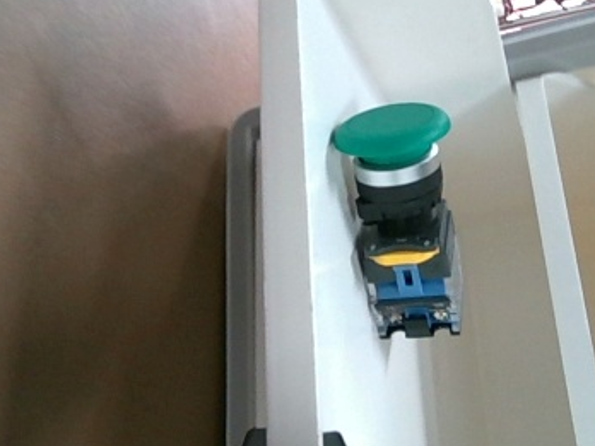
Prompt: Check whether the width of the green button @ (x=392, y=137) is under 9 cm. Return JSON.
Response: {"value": true}

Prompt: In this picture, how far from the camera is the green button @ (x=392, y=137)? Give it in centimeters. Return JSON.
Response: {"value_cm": 22}

